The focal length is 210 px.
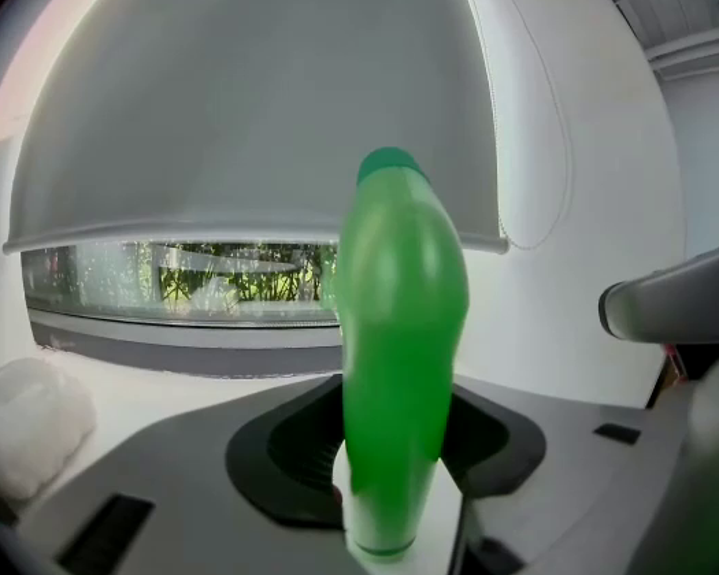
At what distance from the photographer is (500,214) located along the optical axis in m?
0.213

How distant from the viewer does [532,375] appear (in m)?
0.193

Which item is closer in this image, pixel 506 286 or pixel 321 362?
pixel 506 286

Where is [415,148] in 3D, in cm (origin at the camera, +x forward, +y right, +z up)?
(17.7, 5.4, 14.0)

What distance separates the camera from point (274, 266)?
2.350 feet

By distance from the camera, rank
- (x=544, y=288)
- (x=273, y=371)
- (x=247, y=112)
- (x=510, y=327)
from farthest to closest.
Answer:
(x=273, y=371)
(x=510, y=327)
(x=544, y=288)
(x=247, y=112)

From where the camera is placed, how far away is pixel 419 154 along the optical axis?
0.179 meters

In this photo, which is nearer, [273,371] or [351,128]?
[351,128]

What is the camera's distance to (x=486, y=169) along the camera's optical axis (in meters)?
0.198

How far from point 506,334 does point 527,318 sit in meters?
0.044

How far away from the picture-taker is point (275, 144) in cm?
15.2

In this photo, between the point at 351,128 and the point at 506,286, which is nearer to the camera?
the point at 351,128

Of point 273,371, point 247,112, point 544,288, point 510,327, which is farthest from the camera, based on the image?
point 273,371

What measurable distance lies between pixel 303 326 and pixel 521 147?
1.389ft

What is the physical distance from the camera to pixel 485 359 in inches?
10.77

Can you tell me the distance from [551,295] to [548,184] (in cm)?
12.2

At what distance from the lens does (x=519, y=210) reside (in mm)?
190

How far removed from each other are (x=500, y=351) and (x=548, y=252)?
0.150 m

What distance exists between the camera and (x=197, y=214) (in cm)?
15.0

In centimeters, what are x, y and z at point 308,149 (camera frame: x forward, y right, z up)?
(15.9, -4.7, 12.0)

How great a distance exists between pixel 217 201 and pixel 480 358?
1.260ft

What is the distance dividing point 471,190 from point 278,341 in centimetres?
33.7

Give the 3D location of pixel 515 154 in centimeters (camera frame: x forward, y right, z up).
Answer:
(18.0, 18.7, 16.2)
